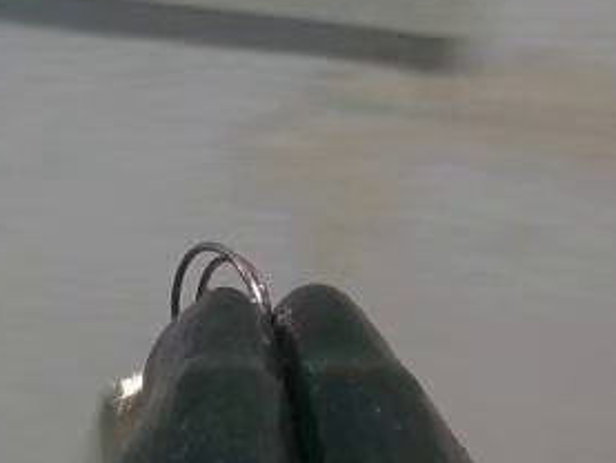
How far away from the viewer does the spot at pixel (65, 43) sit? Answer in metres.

It's 0.247 m away.

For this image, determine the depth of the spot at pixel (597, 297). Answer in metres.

Its depth is about 0.269 m.

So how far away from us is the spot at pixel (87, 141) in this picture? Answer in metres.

Roughly 0.258 m from the viewpoint.

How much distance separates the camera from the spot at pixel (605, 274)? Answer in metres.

The camera is 0.266 m from the spot at pixel (605, 274).

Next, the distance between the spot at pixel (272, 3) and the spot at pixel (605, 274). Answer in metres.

Looks like 0.121 m.

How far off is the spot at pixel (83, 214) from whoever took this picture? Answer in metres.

Its depth is about 0.268 m.

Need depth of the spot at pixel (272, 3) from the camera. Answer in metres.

0.240 m from the camera.

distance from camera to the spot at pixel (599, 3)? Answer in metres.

I'd say 0.237 m.

